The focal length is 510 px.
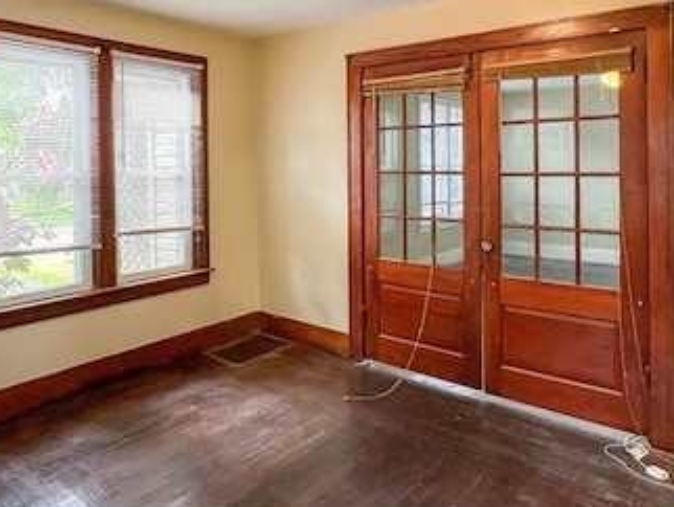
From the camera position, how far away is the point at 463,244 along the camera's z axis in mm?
3701

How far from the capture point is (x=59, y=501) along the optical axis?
2211 millimetres

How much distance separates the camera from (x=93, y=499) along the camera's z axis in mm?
2260

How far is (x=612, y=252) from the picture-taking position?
3.33 meters

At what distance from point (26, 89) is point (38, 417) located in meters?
1.99

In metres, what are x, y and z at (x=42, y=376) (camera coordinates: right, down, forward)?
(-1.85, 0.77, 2.97)

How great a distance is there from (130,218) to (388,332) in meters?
2.05

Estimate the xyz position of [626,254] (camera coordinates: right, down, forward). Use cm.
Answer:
(147, -5, 328)

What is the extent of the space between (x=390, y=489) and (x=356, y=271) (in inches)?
67.0

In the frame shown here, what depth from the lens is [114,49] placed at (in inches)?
121

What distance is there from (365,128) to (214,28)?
4.80 ft

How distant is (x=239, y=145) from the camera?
4302mm

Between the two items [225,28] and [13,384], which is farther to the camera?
[225,28]

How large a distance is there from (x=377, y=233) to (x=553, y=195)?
1.15 metres

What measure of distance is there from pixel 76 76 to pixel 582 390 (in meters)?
3.58

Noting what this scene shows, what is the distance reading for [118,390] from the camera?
10.8 feet

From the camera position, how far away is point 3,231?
2.65 m

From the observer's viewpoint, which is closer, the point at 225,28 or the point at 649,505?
the point at 649,505

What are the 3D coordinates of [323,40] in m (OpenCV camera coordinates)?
(-0.13, -1.72, 3.97)

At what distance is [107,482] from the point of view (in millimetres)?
2386

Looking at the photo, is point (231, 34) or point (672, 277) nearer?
point (672, 277)
